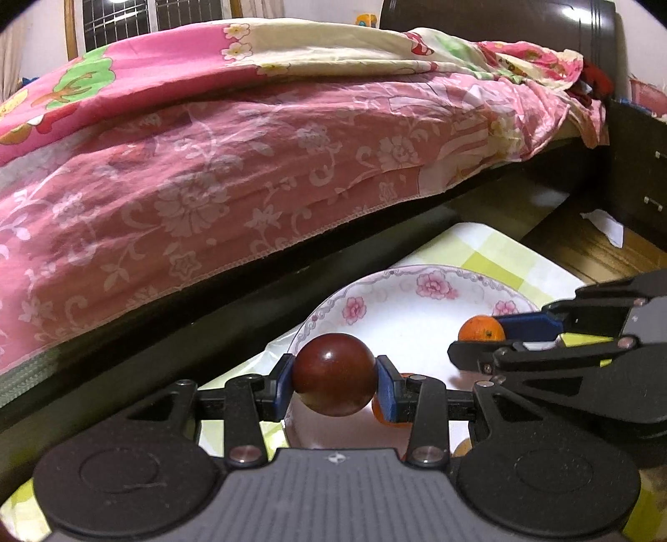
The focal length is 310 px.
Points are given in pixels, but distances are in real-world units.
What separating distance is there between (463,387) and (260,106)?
0.231 metres

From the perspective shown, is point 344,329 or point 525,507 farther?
point 344,329

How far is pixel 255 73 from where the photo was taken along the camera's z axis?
0.568ft

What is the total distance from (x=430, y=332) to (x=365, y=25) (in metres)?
2.530

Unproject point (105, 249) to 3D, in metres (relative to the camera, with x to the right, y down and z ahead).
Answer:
(-0.132, -0.023, 0.142)

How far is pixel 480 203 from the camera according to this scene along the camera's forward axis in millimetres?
337

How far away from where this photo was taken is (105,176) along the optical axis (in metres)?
0.137

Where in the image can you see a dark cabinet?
[638,175]

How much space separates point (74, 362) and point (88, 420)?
4.8cm

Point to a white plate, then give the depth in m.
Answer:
(375, 279), 0.225 m

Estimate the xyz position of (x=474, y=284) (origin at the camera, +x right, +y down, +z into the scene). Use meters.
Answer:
(0.105, -0.003, 0.216)

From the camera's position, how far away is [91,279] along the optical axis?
0.140m

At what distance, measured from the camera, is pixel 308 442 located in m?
0.153

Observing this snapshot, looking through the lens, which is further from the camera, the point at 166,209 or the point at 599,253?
the point at 599,253

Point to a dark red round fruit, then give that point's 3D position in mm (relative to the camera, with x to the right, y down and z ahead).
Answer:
[333,373], at (-1, 35, 126)

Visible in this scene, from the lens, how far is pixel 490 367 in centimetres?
14.4

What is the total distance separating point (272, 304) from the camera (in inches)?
8.64

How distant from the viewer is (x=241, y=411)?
0.080 m

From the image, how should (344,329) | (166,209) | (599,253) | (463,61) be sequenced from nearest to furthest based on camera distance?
(166,209)
(344,329)
(463,61)
(599,253)

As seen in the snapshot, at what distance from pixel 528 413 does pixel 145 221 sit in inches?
7.83
